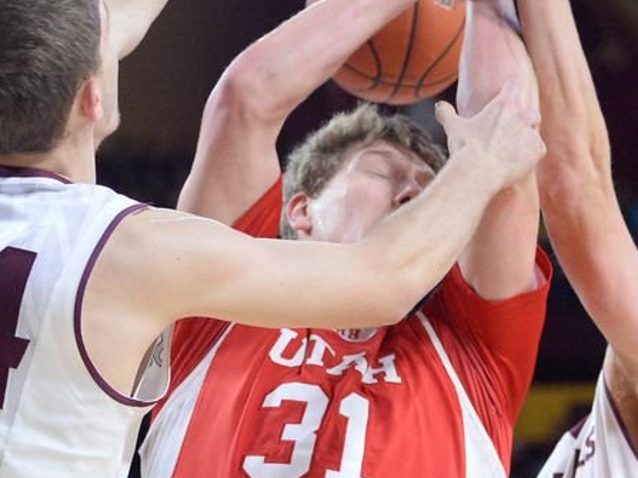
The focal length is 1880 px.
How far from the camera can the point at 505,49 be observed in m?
3.80

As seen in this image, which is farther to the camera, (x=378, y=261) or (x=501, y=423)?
(x=501, y=423)

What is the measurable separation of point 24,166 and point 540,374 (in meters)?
19.1

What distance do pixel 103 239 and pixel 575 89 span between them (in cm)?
117

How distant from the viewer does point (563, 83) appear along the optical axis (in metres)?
3.67

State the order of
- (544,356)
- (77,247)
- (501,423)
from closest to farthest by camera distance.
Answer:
(77,247) → (501,423) → (544,356)

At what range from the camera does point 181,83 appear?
23.6 metres

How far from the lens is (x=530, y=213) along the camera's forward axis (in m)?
3.61

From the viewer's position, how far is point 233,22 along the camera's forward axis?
78.1ft

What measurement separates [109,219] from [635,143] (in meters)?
22.5

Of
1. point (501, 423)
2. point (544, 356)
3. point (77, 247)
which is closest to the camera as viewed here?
point (77, 247)

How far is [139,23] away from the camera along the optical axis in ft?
12.2

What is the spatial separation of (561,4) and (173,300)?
3.80 feet

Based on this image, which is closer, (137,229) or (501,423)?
(137,229)

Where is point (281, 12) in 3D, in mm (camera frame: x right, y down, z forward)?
(-472, -2857, 23783)

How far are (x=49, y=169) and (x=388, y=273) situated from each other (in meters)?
0.58

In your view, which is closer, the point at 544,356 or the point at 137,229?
the point at 137,229

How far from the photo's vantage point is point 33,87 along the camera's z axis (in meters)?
2.97

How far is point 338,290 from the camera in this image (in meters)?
2.98

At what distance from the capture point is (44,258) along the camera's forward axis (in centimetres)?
289

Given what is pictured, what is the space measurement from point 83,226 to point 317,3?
1206 millimetres

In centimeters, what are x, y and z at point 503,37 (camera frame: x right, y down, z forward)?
(37, -40, 382)

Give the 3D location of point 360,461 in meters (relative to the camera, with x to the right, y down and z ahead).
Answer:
(0.08, 0.41, 3.47)
